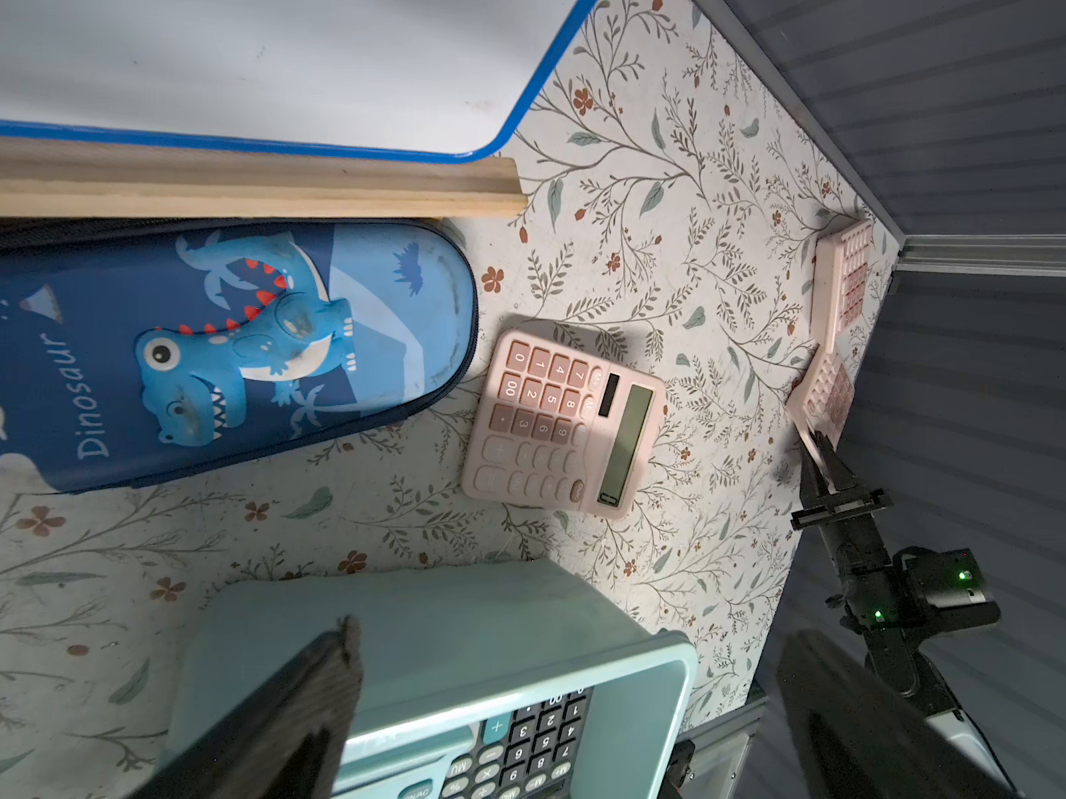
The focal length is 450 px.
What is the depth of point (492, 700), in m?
0.20
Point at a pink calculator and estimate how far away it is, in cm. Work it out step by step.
Location: (571, 411)
Edges: (545, 507), (585, 353)
Size in pixels = sqrt((585 - 545)**2 + (507 - 353)**2) = 159 px
Real size ~ 11.7 cm
Distance from the camera = focal length * real size / size in pixels = 450 * 11.7 / 159 = 33.1 cm
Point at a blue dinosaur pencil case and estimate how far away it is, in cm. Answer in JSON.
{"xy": [140, 353], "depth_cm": 18.7}
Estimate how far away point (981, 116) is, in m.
0.41
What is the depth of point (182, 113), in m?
0.13
